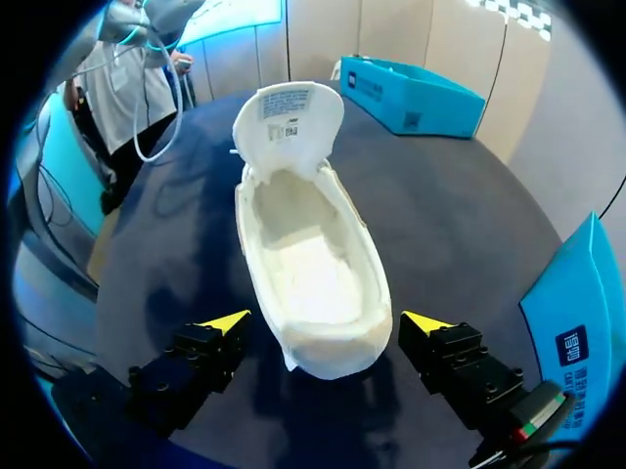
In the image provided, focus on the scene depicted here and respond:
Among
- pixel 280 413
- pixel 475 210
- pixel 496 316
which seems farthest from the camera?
pixel 475 210

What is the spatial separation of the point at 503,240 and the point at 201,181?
1.732 feet

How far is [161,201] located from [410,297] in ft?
1.380

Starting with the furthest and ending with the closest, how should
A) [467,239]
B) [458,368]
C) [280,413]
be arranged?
[467,239]
[280,413]
[458,368]

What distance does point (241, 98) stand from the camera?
0.588 m

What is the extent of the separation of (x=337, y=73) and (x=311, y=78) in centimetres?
28.6

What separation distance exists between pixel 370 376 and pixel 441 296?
0.388 ft

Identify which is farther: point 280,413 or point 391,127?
point 391,127

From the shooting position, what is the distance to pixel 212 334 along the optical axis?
0.070 meters

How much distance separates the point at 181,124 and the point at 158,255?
1.879 ft

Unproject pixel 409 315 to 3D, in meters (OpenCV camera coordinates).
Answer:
(0.044, 0.040, 0.099)

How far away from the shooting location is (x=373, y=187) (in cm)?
29.5

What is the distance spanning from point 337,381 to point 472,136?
69.6 cm

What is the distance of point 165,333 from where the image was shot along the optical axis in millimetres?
168

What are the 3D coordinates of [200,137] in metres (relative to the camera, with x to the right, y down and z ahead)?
(-0.331, -0.269, 0.413)

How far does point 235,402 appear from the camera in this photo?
139 millimetres

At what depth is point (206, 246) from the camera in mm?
234

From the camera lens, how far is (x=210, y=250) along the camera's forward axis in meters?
0.231

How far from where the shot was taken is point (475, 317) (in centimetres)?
18.6

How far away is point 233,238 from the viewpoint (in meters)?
0.241

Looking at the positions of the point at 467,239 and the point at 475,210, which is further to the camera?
the point at 475,210

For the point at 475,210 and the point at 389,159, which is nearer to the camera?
the point at 475,210

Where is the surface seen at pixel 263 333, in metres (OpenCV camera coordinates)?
(-0.062, 0.092, 0.181)
